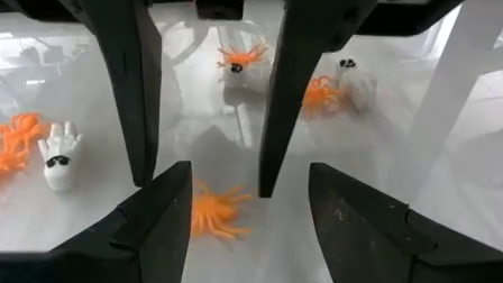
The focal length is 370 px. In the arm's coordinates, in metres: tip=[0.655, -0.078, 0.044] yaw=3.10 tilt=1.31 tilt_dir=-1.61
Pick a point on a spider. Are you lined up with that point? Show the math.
Spider: at (213, 207)
Going straight down, the gripper lands at: (248, 243)
Error right in the picture ~ -0.012 m
Error up in the picture ~ 0.016 m
Picture right, in the arm's axes = (cos(yaw), sin(yaw)) = (cos(3.10), sin(3.10)) = (-0.999, 0.042)
Picture up, in the arm's axes = (-sin(yaw), cos(yaw)) = (-0.042, -0.999)
Move = error right * picture right + error up * picture up = -0.012 * (-0.999, 0.042) + 0.016 * (-0.042, -0.999) = (0.011, -0.016) m
New position = tip + move = (0.655, -0.078) + (0.011, -0.016) = (0.666, -0.094) m
Distance to move = sqrt(0.011**2 + (-0.016)**2) = 0.019 m
Lined up (within 0.02 m)? 0.019 < 0.02, so yes
